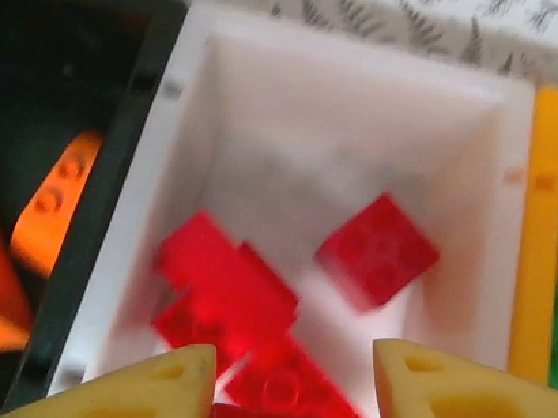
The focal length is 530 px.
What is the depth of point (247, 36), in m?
0.177
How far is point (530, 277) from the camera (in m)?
0.154
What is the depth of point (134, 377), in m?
0.076
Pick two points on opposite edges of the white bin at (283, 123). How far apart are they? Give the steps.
Physical size ≈ 11.8 cm
Edges: (121, 195), (513, 293)
Apparent size = √((513 − 121)² + (293 − 195)²) = 404 px
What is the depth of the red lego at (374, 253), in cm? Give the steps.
Physical size ≈ 3.0 cm
Edges: (348, 220), (402, 287)
Apparent size = √((402 − 348)² + (287 − 220)²) = 86 px
Distance from the camera = focal length × physical size / apparent size = 530 × 3.0 / 86 = 18.5 cm
